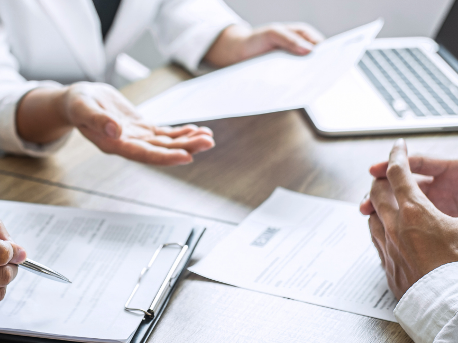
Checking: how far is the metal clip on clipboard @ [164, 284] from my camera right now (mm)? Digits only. 518
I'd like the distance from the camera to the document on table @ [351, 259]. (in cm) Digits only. 56.1
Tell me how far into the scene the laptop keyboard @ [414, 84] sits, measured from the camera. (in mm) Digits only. 862
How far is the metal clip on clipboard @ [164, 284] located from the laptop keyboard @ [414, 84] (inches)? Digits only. 21.0
